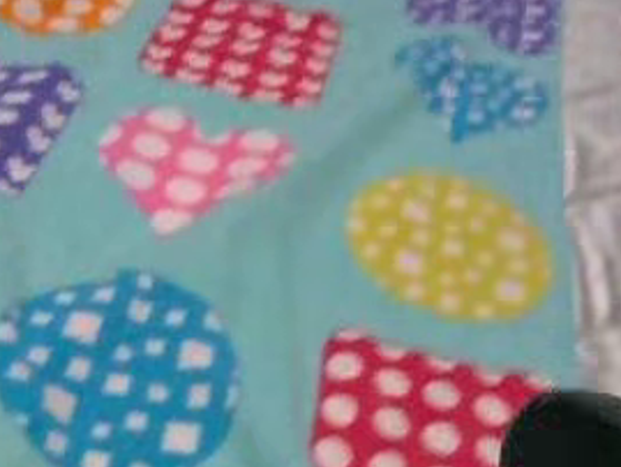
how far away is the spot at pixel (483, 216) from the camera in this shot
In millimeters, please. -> 671 mm
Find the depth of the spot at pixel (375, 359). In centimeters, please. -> 54.0 cm
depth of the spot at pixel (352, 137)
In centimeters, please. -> 69.9 cm
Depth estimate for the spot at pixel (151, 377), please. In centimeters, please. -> 48.3 cm
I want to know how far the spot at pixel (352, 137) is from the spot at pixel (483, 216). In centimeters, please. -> 10.9 cm
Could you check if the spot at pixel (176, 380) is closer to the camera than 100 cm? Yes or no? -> yes
